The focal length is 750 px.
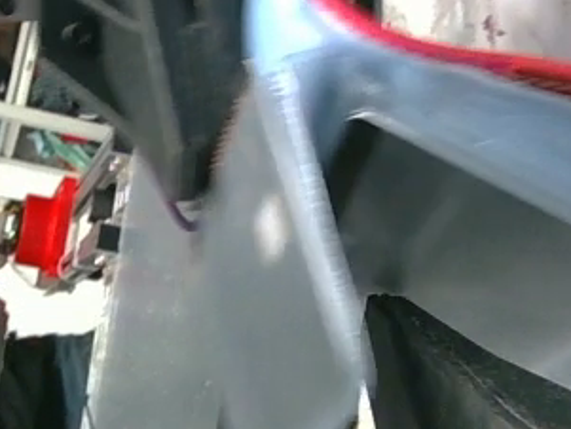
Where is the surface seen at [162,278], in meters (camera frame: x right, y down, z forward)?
(-0.105, 0.054, 0.623)

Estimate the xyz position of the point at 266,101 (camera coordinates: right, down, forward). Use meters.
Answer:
(-0.003, -0.018, 0.117)

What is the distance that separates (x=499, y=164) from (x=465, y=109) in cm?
1.1

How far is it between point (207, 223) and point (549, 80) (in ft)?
0.22

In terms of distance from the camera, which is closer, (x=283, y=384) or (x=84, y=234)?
(x=283, y=384)

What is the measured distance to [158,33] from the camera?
0.461 feet

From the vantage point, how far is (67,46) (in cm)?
18.4

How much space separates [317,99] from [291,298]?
0.105 ft

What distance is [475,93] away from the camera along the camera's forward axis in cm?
11.5

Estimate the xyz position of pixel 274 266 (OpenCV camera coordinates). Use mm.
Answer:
(-2, 8, 118)

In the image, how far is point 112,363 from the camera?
2.409 ft

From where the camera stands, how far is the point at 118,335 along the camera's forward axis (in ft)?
2.43

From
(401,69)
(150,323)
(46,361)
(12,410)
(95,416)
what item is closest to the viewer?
(401,69)

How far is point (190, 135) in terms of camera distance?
138 mm

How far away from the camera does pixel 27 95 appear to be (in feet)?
6.89

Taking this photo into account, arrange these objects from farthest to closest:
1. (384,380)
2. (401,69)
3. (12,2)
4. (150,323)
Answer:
(150,323), (12,2), (384,380), (401,69)

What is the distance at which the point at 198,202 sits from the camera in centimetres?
15.1

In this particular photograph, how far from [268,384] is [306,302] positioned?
0.075 feet

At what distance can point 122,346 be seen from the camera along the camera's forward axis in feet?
2.34

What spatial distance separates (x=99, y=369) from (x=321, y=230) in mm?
734

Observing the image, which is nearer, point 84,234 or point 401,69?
point 401,69

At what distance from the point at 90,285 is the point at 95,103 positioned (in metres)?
1.07

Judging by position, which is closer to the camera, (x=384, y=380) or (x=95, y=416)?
(x=384, y=380)
